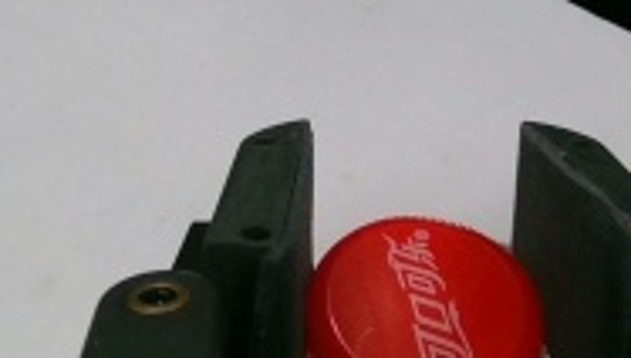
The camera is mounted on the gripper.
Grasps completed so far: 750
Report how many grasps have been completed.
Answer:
750 grasps
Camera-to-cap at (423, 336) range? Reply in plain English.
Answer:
It's 8.6 cm away.
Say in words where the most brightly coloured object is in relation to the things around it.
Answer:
The red cap is between the two dark gripper jaws.
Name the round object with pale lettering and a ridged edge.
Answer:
A red cap
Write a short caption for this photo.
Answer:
Red cap between dark gripper jaws
